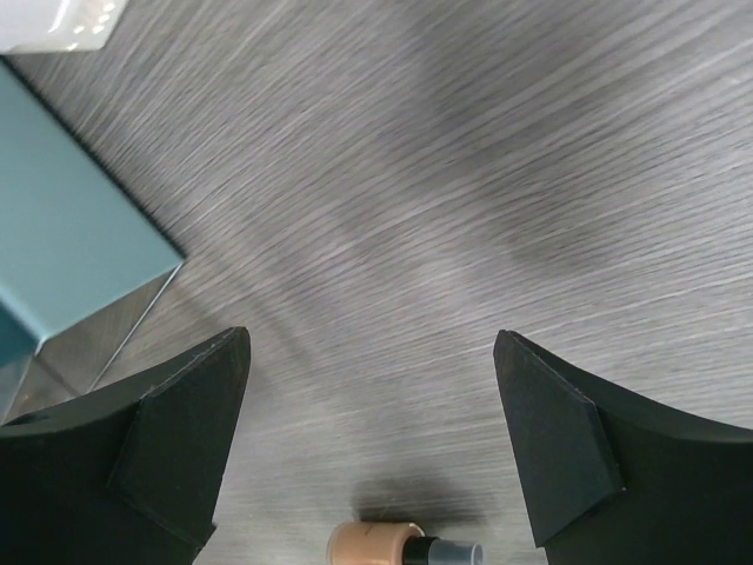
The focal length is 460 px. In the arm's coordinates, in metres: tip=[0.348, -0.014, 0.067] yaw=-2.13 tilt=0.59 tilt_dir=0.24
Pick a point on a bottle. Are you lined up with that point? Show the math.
Bottle: at (357, 542)
Where the gripper would land: (427, 271)
Offset right in the picture ≈ -0.027 m
Offset up in the picture ≈ -0.175 m
Picture right, in the arm's axes = (cos(yaw), sin(yaw)) = (cos(-2.13), sin(-2.13)) = (-0.531, -0.848)
Picture up, in the arm's axes = (-sin(yaw), cos(yaw)) = (0.848, -0.531)
Move = offset right * picture right + offset up * picture up = -0.027 * (-0.531, -0.848) + (-0.175) * (0.848, -0.531) = (-0.134, 0.116) m
New position = tip + move = (0.348, -0.014) + (-0.134, 0.116) = (0.214, 0.102) m
Length of the move = sqrt((-0.134)^2 + 0.116^2) = 0.177 m
Lined up (within 0.02 m)? 0.177 >= 0.02, so no
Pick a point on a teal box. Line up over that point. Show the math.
Teal box: at (85, 264)
Where the gripper would land: (427, 271)
Offset right in the picture ≈ -0.146 m
Offset up in the picture ≈ -0.005 m
Picture right, in the arm's axes = (cos(yaw), sin(yaw)) = (cos(-2.13), sin(-2.13)) = (-0.531, -0.848)
Picture up, in the arm's axes = (-sin(yaw), cos(yaw)) = (0.848, -0.531)
Move = offset right * picture right + offset up * picture up = -0.146 * (-0.531, -0.848) + (-0.005) * (0.848, -0.531) = (0.073, 0.126) m
New position = tip + move = (0.348, -0.014) + (0.073, 0.126) = (0.421, 0.112) m
Length of the move = sqrt(0.073^2 + 0.126^2) = 0.146 m
Lined up to begin with (within 0.02 m)? 0.146 >= 0.02, so no
